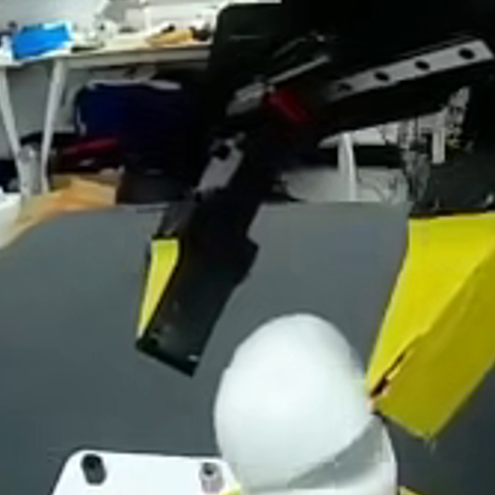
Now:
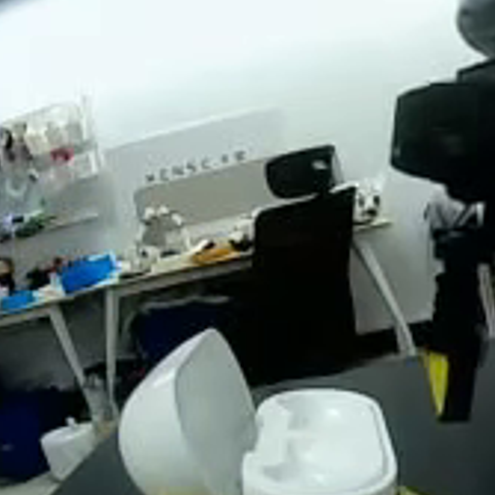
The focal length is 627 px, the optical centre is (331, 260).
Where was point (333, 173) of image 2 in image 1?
out of view
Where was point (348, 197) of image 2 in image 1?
hidden
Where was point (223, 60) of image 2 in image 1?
out of view
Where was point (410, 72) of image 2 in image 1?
out of view
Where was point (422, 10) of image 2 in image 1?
out of view
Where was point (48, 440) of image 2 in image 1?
out of view
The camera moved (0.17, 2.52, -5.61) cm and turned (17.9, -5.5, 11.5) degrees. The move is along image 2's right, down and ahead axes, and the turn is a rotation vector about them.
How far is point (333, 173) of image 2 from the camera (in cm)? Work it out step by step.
Match in image 1: out of view, so can't triangulate
Estimated depth ≈ 217.0 cm
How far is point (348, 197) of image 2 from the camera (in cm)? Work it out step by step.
Match in image 1: hidden, so can't triangulate
Estimated depth ≈ 214.2 cm
